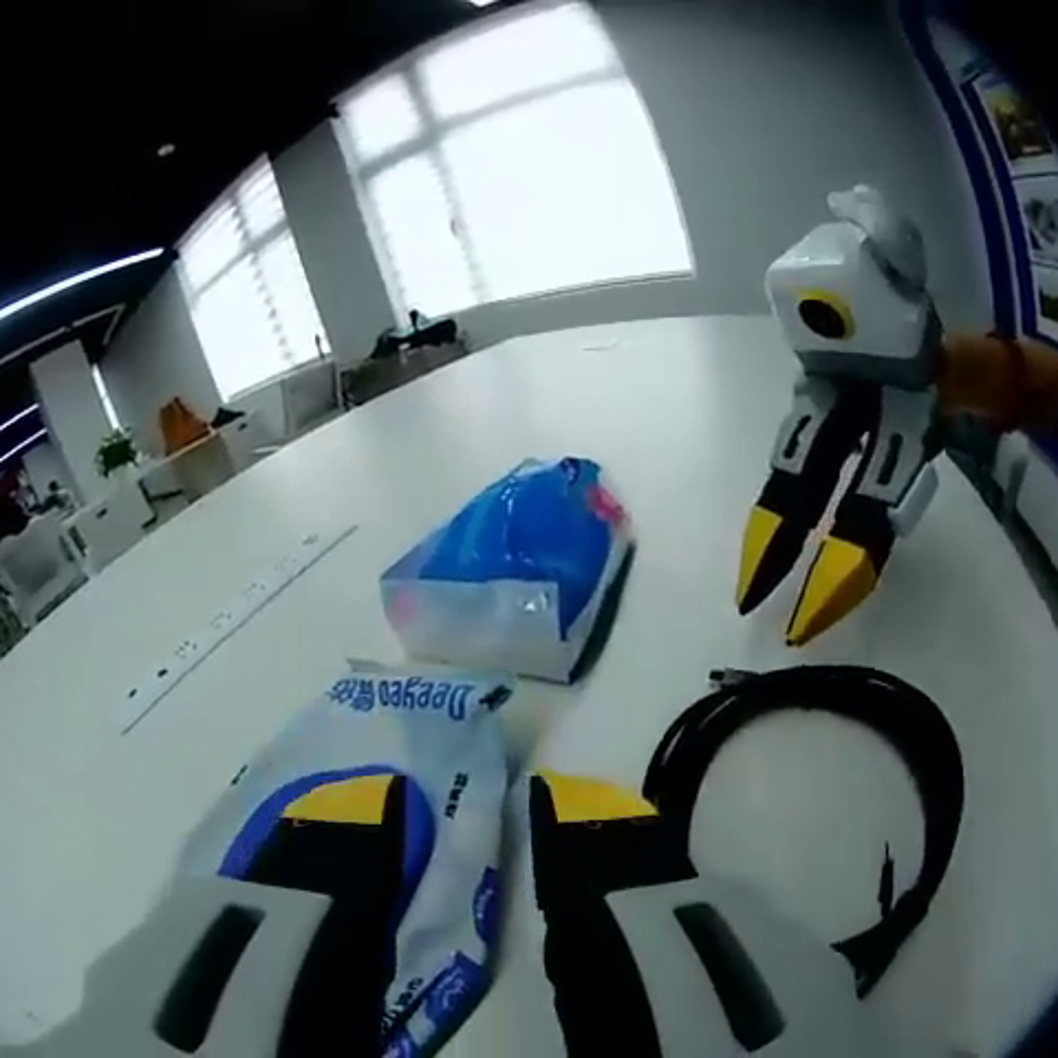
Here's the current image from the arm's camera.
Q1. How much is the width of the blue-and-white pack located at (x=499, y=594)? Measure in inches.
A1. approx. 3.5 inches

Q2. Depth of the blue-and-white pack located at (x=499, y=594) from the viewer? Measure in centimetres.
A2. approx. 20.8 centimetres

